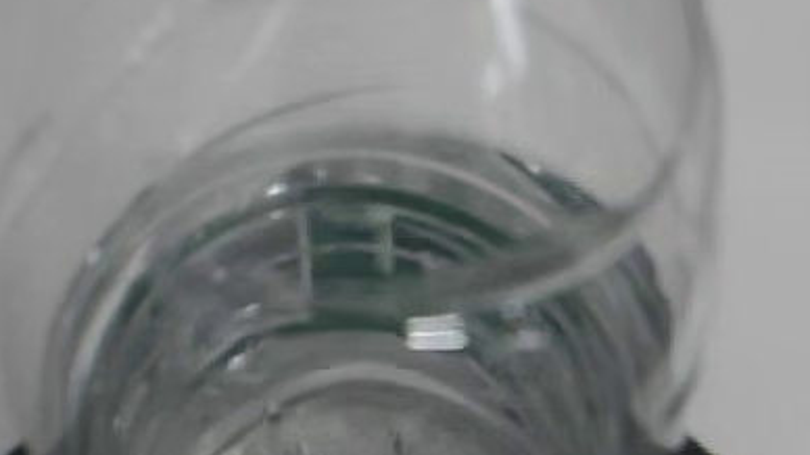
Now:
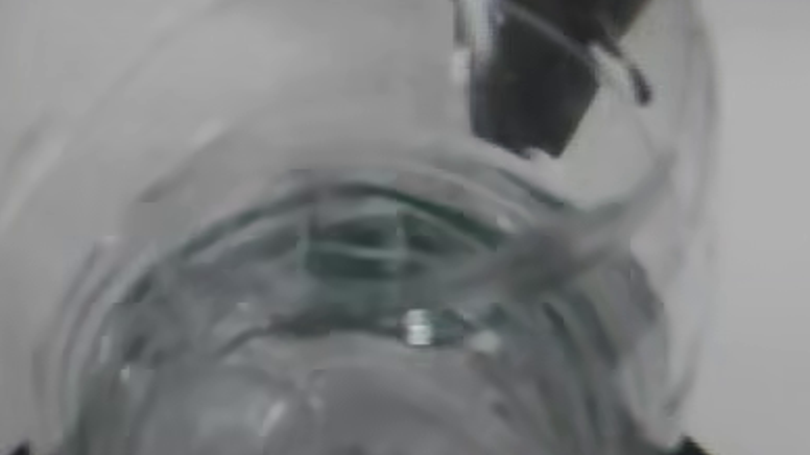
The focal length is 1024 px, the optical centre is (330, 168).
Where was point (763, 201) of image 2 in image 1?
[518, 90]
